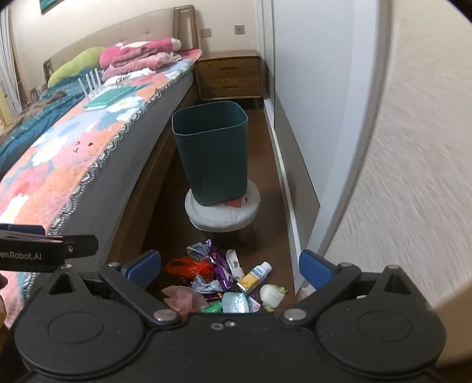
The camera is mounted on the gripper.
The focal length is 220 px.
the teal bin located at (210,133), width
7.8 inches

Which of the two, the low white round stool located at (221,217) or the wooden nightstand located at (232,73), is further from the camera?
the wooden nightstand

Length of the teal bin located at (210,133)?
13.9 inches

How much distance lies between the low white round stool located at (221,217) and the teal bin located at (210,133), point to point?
11.2 inches

